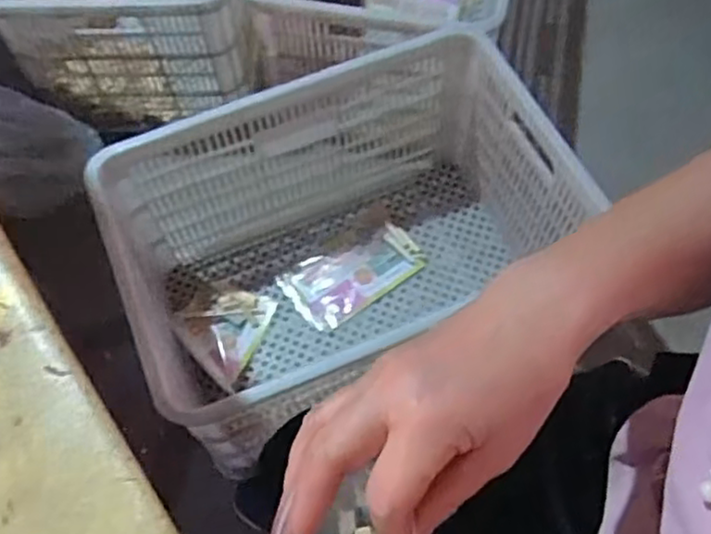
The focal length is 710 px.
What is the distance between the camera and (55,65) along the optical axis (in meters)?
1.278

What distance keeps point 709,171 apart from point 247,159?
0.837 m

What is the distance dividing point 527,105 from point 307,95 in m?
0.383

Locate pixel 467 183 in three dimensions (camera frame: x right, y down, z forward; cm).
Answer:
(21.1, -15.7, 133.5)

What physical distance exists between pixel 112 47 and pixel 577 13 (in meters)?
1.003

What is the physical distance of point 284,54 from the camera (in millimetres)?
1299

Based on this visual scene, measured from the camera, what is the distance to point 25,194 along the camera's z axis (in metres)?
1.167

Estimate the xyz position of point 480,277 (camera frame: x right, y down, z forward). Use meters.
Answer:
(0.216, 0.018, 1.237)

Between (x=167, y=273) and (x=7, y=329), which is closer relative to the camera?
(x=7, y=329)

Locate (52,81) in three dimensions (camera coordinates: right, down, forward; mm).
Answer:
(-556, -341, 1307)

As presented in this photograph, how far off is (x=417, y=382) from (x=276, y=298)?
951mm

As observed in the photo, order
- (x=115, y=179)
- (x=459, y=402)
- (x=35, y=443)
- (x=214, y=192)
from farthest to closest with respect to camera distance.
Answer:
1. (x=214, y=192)
2. (x=115, y=179)
3. (x=35, y=443)
4. (x=459, y=402)

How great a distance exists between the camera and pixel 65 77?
1306 millimetres

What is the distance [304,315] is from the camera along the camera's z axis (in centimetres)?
121.1

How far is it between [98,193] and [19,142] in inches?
9.03

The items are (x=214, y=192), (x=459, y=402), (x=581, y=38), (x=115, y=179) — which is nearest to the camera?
(x=459, y=402)

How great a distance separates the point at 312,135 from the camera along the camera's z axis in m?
1.177

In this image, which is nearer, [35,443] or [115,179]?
[35,443]

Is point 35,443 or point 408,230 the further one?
point 408,230

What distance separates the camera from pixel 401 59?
1118 mm

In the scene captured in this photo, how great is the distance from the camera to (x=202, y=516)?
106.6cm

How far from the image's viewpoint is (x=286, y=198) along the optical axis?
4.174 ft

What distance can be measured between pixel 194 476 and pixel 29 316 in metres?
0.721
